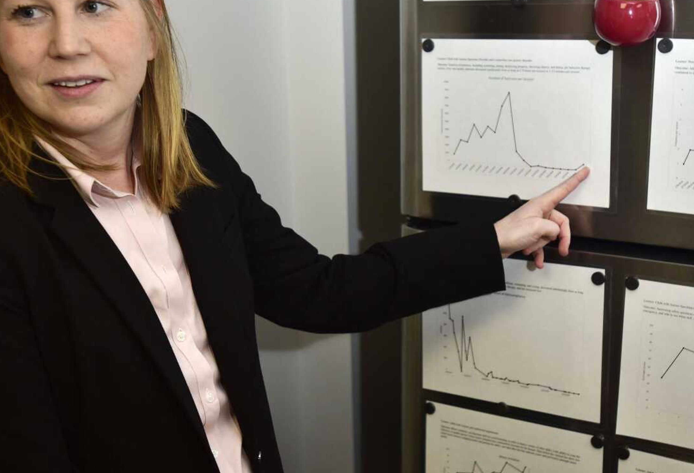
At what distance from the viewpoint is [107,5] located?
1135mm

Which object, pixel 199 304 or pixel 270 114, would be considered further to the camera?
pixel 270 114

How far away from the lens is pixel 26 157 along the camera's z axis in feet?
3.68

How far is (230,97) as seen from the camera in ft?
5.71

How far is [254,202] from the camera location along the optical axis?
1.45m

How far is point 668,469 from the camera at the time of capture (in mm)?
1350

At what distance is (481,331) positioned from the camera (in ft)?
4.85

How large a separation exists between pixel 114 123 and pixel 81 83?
0.27ft

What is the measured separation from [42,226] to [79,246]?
5 centimetres

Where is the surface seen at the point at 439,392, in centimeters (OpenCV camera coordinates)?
(16, 26, 155)

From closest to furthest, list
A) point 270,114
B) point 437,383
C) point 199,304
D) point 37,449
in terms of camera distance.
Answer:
point 37,449 < point 199,304 < point 437,383 < point 270,114

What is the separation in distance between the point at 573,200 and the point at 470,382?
0.36m

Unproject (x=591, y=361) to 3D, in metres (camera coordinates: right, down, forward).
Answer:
(0.37, 0.19, 1.38)

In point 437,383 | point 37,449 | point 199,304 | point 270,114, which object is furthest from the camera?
point 270,114

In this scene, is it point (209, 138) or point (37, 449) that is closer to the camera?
point (37, 449)

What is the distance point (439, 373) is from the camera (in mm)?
1535

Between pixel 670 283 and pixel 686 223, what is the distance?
0.09 metres

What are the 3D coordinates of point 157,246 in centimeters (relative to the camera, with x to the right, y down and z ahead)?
(-25, 1, 123)

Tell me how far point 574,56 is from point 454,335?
1.61 feet

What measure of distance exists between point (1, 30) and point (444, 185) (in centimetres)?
69

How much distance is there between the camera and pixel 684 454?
133 cm

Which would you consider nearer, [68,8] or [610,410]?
[68,8]

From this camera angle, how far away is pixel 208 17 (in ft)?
5.46
